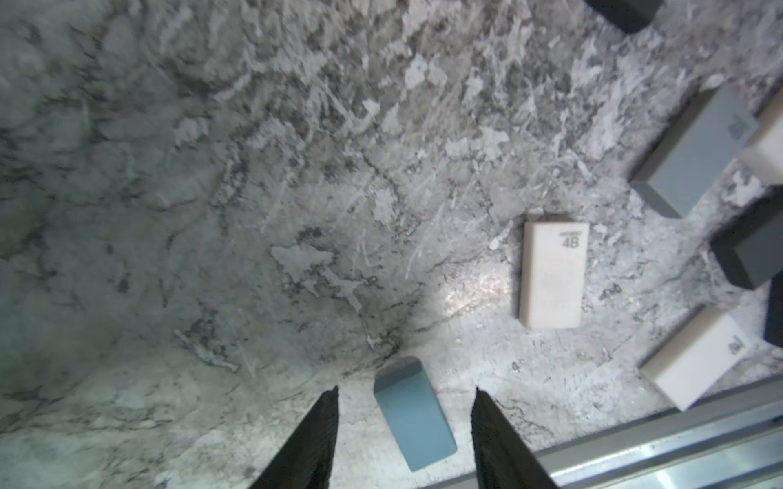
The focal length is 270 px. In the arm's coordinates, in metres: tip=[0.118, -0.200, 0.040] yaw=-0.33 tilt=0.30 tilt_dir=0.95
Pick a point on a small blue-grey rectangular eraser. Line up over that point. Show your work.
Small blue-grey rectangular eraser: pixel (414, 417)
Spot straight below the gripper: (394, 351)
Offset right in the image ≈ 0.009 m
Offset up in the image ≈ -0.026 m
Image right, in the arm's axes = (cos(yaw), sin(yaw)) = (cos(-0.33), sin(-0.33)) = (0.946, -0.324)
Image up, in the arm's axes = (-sin(yaw), cos(yaw)) = (0.324, 0.946)
Move = offset right * image right + offset up * image up = 0.009 * (0.946, -0.324) + (-0.026) * (0.324, 0.946) = (0.000, -0.028) m
New position = tip + move = (0.118, -0.200) + (0.000, -0.028) = (0.118, -0.228) m
Length of the move = sqrt(0.000^2 + (-0.028)^2) = 0.028 m
Lined up before the move (within 0.02 m)? 0.028 >= 0.02, so no
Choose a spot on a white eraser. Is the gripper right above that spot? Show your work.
White eraser: pixel (552, 274)
Spot straight below the gripper: (394, 351)
Offset right in the image ≈ 0.067 m
Offset up in the image ≈ 0.036 m
Image right, in the arm's axes = (cos(yaw), sin(yaw)) = (cos(-0.33), sin(-0.33)) = (0.946, -0.324)
Image up, in the arm's axes = (-sin(yaw), cos(yaw)) = (0.324, 0.946)
Move = offset right * image right + offset up * image up = 0.067 * (0.946, -0.324) + 0.036 * (0.324, 0.946) = (0.075, 0.012) m
New position = tip + move = (0.118, -0.200) + (0.075, 0.012) = (0.193, -0.188) m
Length of the move = sqrt(0.075^2 + 0.012^2) = 0.076 m
Lined up (within 0.02 m)? 0.076 >= 0.02, so no
